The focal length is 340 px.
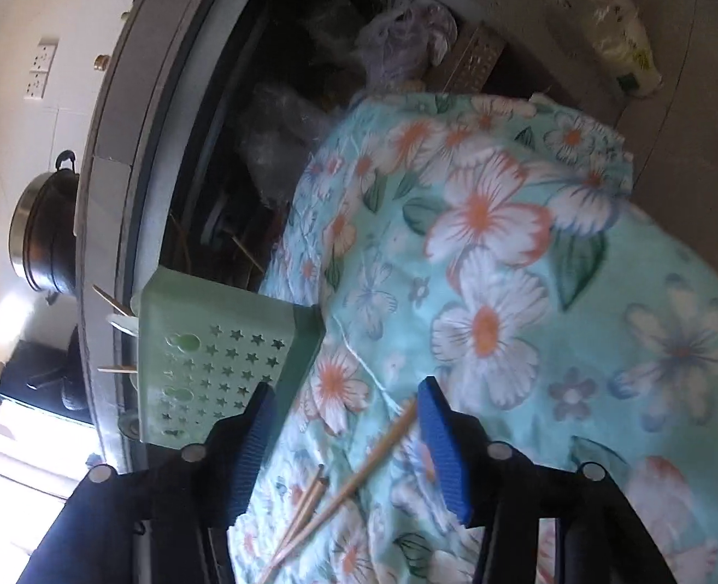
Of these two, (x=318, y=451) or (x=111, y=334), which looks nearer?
(x=318, y=451)

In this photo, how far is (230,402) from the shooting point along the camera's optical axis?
9.93 inches

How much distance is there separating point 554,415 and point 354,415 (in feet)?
0.39

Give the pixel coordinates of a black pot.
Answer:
[47,234]

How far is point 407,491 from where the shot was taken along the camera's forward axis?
132 mm

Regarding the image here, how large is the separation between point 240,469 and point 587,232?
0.434 ft

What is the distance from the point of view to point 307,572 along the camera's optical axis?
173 millimetres

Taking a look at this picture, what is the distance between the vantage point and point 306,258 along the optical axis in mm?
311

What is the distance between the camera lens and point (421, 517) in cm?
12.0

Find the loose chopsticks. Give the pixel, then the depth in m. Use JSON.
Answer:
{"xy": [347, 491], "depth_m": 0.166}

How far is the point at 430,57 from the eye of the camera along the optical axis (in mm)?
417

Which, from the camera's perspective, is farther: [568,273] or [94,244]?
[94,244]

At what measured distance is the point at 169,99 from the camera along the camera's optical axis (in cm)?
27.7

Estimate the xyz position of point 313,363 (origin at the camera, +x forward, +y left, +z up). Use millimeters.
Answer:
(239, 33, -52)

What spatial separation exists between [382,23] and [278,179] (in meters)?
0.31

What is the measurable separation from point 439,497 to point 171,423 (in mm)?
243

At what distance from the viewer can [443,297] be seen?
0.15 meters

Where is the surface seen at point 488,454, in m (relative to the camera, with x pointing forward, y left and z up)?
(0.072, -0.033, -0.040)

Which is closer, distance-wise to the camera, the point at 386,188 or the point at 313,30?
the point at 386,188
